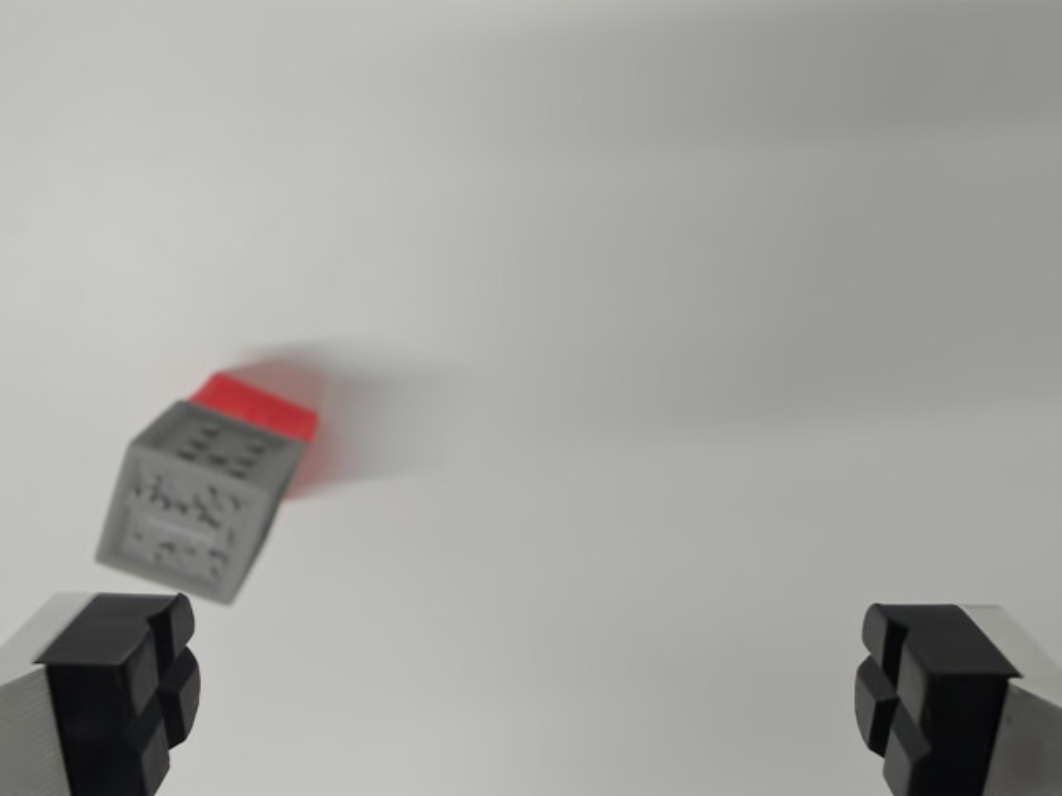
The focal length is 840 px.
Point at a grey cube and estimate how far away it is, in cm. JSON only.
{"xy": [196, 499], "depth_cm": 32.6}
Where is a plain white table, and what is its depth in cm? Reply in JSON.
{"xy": [697, 330], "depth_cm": 42.0}
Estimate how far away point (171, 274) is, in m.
0.40
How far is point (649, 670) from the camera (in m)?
0.48
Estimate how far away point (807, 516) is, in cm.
45.5
